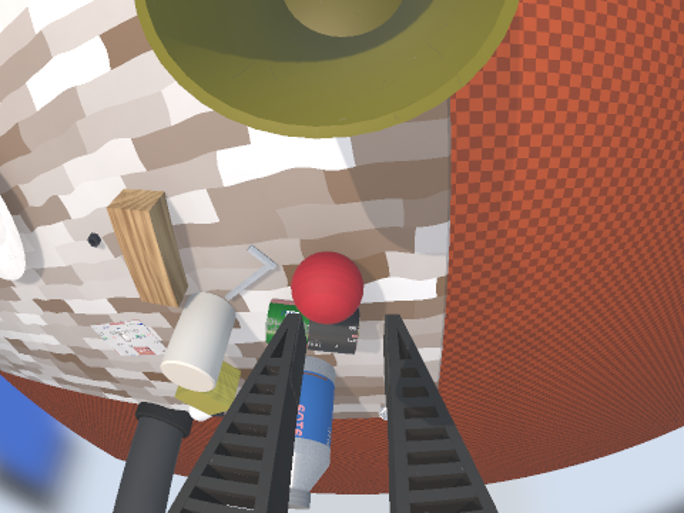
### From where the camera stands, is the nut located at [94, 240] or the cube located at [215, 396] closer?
The nut

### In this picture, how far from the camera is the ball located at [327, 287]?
7.2 inches

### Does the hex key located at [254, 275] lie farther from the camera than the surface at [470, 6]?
Yes

